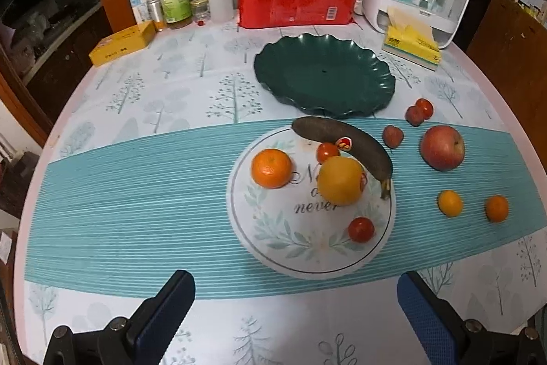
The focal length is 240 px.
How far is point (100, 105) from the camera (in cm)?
34.1
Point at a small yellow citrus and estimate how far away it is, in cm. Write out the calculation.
Position in the image: (339, 173)
Edge pixels: (338, 205), (341, 156)
Size in the image = sqrt((341 - 338)^2 + (205 - 156)^2) = 49 px
Physical size: about 5.2 cm
Depth = focal length * physical size / size in the image = 240 * 5.2 / 49 = 25.5 cm
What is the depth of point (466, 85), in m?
0.424
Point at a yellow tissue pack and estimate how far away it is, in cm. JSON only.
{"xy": [409, 39], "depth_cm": 39.1}
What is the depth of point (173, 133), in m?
0.311
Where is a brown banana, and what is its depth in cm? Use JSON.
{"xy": [350, 139], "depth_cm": 28.1}
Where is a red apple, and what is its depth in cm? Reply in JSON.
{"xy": [442, 148], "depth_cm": 26.5}
